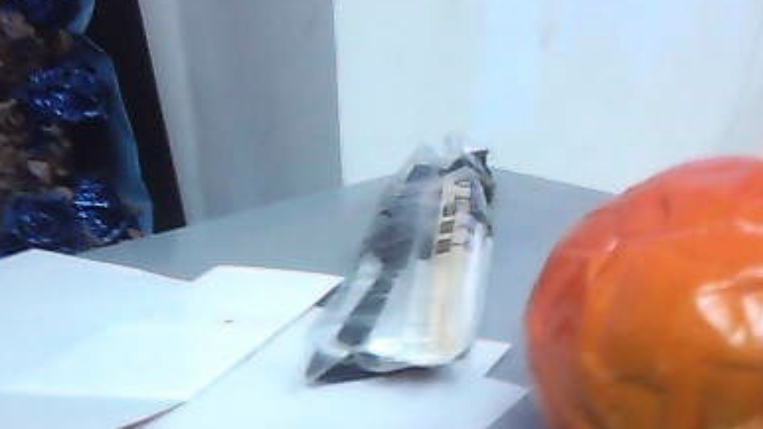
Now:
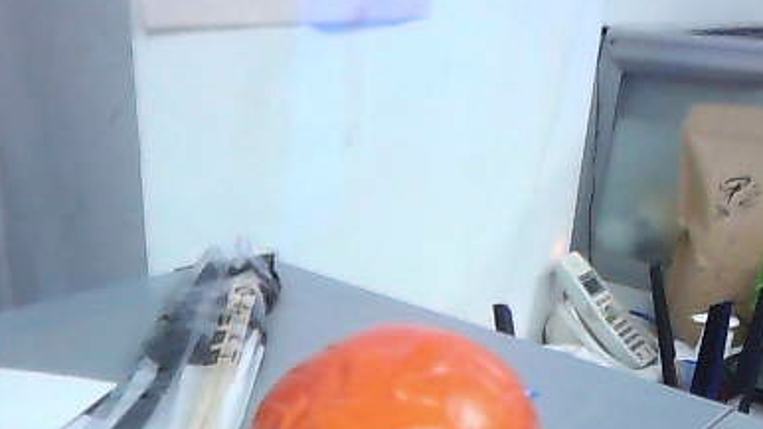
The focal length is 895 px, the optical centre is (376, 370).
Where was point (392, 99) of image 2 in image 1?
out of view
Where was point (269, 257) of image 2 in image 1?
[481, 154]
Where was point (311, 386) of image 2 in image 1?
[621, 226]
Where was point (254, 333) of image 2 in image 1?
[479, 225]
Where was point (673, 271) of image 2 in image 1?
out of view
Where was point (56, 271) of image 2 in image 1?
[247, 195]
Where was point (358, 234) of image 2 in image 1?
[551, 146]
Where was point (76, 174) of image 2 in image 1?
[268, 92]
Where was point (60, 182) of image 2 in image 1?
[251, 102]
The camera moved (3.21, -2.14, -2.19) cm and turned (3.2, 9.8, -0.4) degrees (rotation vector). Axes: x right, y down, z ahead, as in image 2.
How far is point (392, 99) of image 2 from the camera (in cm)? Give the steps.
Match in image 1: out of view, so can't triangulate
Estimated depth ≈ 74.7 cm
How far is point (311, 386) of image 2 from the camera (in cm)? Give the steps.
Match in image 1: (621, 226)
Lens distortion: small
Corrected for the turn = (621, 226) rotated by (-3.2, -9.8, 0.4) degrees = (462, 282)
Shift in x = 462 - 311 = 151 px
Pixels from centre = 462 - 376 = 86 px
Depth = (focal length * move right - pixels from centre * move ahead) / shift = (895 * 3.21 - 86 * (-2.19)) / 151 = (2872.95 - (-188.34)) / 151 = 3061.29 / 151 = 20.3 cm
